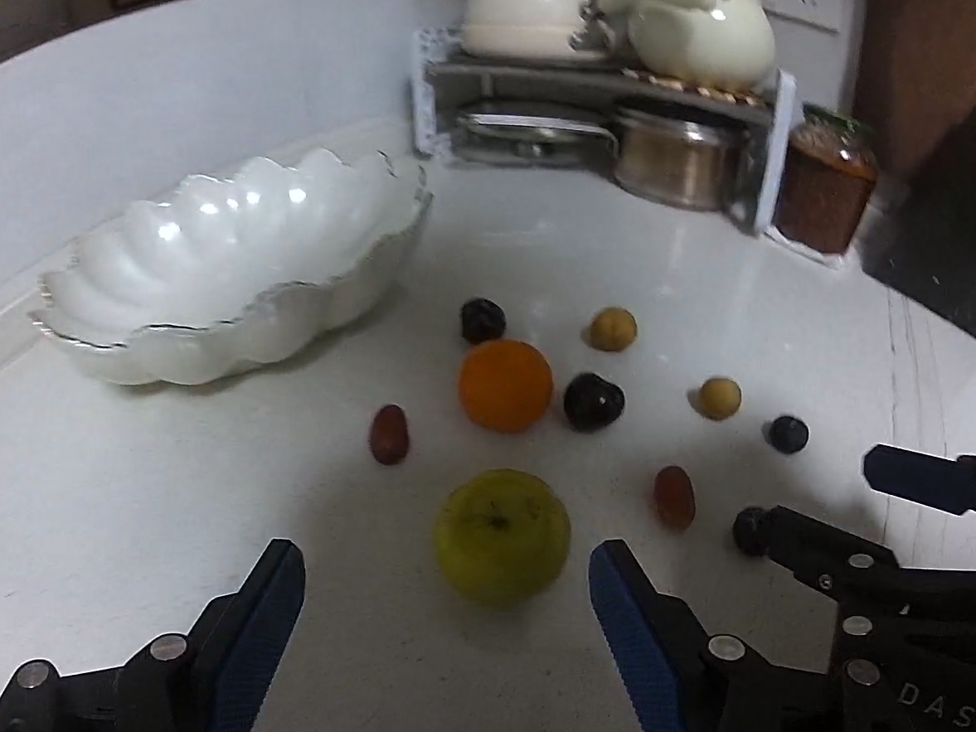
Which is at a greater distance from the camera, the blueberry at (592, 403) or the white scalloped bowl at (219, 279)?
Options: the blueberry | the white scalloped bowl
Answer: the white scalloped bowl
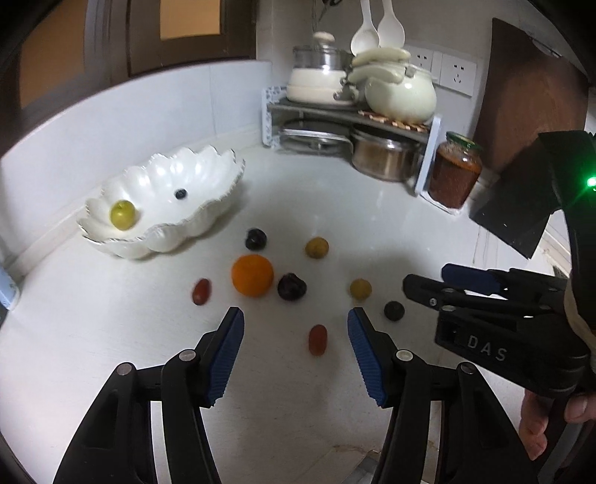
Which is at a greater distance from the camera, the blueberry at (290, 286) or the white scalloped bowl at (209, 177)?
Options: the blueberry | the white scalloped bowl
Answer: the white scalloped bowl
